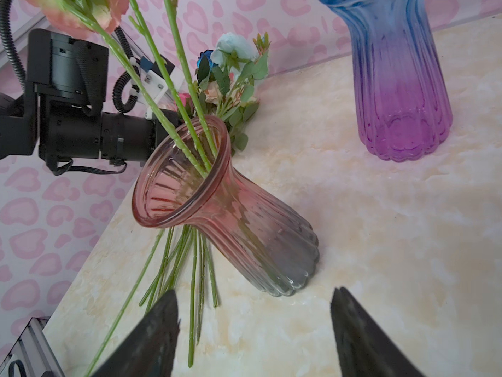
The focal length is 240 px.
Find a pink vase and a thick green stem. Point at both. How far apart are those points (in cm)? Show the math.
Pink vase: at (261, 235), depth ~ 23.3 cm
Thick green stem: at (200, 148), depth ~ 21.1 cm
Offset across the image ~ 9.5 cm
Depth offset = 23.3 - 21.1 = 2.2 cm
Distance = sqrt(offset across the image**2 + depth offset**2) = sqrt(9.5**2 + 2.2**2) = 9.8 cm
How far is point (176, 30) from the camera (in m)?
0.16
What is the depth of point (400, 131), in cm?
27.7
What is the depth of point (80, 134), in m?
0.27
